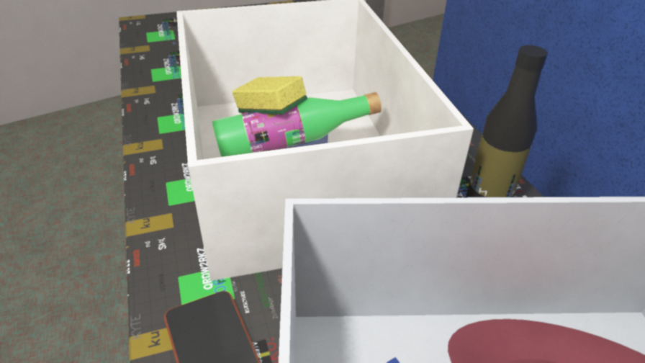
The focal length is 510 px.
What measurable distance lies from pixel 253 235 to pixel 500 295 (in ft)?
0.905

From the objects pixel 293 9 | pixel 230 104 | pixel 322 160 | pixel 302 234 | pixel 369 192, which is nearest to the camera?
pixel 302 234

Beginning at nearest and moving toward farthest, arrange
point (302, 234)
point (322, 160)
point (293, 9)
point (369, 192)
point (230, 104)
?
point (302, 234) < point (322, 160) < point (369, 192) < point (293, 9) < point (230, 104)

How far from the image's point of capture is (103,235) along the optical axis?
1.901 m

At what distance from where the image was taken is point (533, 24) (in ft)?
3.703

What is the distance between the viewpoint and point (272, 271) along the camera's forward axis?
605 mm

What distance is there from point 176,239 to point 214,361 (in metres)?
0.191

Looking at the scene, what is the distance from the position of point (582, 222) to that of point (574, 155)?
2.238 ft

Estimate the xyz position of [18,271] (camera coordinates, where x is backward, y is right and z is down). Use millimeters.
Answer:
(-1761, -1060, 315)

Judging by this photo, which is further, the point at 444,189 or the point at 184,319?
the point at 444,189

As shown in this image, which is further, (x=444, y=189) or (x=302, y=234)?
(x=444, y=189)

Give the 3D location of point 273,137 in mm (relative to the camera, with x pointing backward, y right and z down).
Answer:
(-671, -65, -59)

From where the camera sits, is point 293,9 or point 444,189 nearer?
point 444,189

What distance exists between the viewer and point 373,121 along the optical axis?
847 millimetres

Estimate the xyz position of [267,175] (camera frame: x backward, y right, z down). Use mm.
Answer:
(-515, -56, -6)

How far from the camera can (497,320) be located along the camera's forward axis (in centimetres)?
50.8

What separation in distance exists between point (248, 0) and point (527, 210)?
2.616 meters

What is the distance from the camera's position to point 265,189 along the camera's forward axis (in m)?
0.526

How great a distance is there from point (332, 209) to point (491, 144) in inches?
10.37

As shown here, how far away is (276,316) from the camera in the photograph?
55.7 cm

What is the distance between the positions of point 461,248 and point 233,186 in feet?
0.770

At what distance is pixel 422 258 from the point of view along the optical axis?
0.498m

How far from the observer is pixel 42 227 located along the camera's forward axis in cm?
193.0
